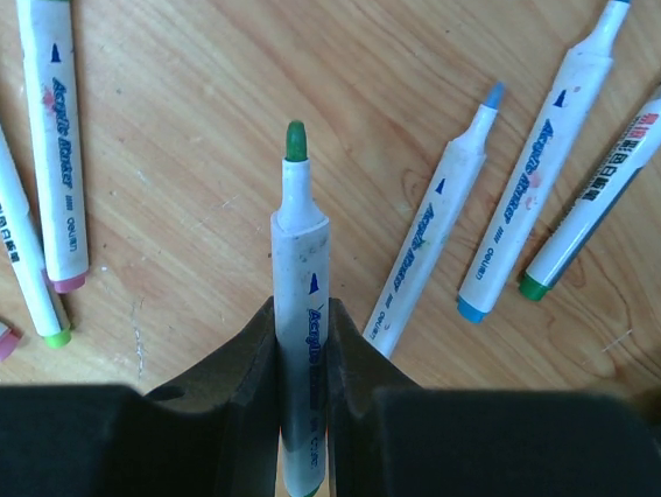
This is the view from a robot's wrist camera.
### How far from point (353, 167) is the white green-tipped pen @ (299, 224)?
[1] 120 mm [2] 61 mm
2

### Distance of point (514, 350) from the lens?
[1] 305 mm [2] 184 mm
2

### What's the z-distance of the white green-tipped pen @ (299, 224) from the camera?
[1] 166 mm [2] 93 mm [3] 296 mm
2

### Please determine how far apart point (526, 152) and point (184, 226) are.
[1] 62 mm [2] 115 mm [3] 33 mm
2

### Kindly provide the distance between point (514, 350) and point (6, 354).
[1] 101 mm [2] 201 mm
2

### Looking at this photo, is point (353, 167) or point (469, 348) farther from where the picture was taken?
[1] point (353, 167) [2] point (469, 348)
2

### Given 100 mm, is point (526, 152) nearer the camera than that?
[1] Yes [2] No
2

